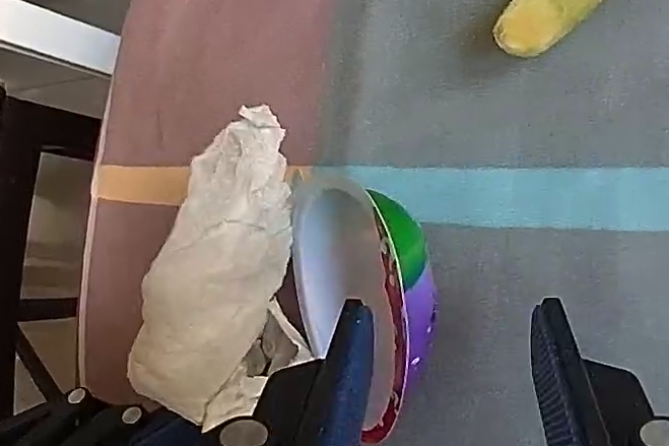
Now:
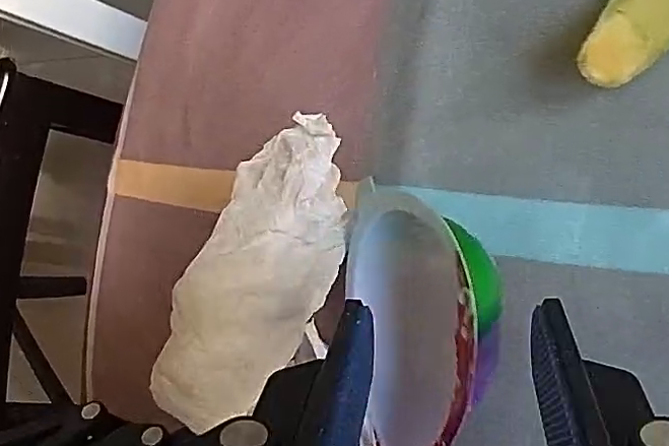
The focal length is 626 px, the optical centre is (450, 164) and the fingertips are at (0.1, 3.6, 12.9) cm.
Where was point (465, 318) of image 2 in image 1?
[392, 280]
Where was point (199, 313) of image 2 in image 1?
[167, 303]
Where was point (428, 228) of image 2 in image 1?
[358, 202]
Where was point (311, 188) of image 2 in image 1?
[261, 179]
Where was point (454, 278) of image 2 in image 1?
[380, 245]
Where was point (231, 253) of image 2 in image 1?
[192, 245]
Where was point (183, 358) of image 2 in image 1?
[156, 346]
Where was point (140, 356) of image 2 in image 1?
[119, 348]
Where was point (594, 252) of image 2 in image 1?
[525, 214]
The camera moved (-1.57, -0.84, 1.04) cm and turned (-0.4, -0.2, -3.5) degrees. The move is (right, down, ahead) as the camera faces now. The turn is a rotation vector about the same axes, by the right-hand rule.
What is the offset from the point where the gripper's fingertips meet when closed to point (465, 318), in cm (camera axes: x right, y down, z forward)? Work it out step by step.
In image 1: (392, 280)
Lens distortion: small
Without the rotation = (392, 280) rotated by (0.4, 0.2, 3.5) degrees = (387, 272)
Parallax in x = 387 − 465 = -78 px
Pixels from centre = 387 − 450 = -63 px
Depth = (focal length × move right − pixels from centre × move ahead) ÷ parallax = (626 × (-1.57) − (-63) × 1.04) ÷ (-78) = (-982.82 − (-65.52)) ÷ (-78) = -917.3 ÷ (-78) = 11.8 cm
Right of the camera = (x − centre x) × depth ÷ focal length = (465 − 450) × 11.8 ÷ 626 = 0.3 cm
Down from the camera = (y − centre y) × depth ÷ focal length = (318 − 164) × 11.8 ÷ 626 = 2.9 cm
Offset = (right, down, depth) − fingertips = (0.3, 2.9, 11.8) − (0.1, 3.6, 12.9) = (0.2, -0.7, -1.1) cm
Is that point where the fingertips would close? yes
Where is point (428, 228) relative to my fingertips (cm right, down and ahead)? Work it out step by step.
In image 1: (358, 202)
Lens distortion: small
Without the rotation = (358, 202) rotated by (0.4, 0.2, 3.5) degrees = (358, 192)
Parallax in x = 358 − 428 = -70 px
Pixels from centre = 358 − 450 = -92 px
Depth = (focal length × move right − pixels from centre × move ahead) ÷ parallax = (626 × (-1.57) − (-92) × 1.04) ÷ (-70) = (-982.82 − (-95.68)) ÷ (-70) = -887.14 ÷ (-70) = 12.7 cm
Right of the camera = (x − centre x) × depth ÷ focal length = (428 − 450) × 12.7 ÷ 626 = -0.4 cm
Down from the camera = (y − centre y) × depth ÷ focal length = (228 − 164) × 12.7 ÷ 626 = 1.3 cm
Offset = (right, down, depth) − fingertips = (-0.4, 1.3, 12.7) − (0.1, 3.6, 12.9) = (-0.5, -2.3, -0.2) cm
Is that point where the fingertips would close? no
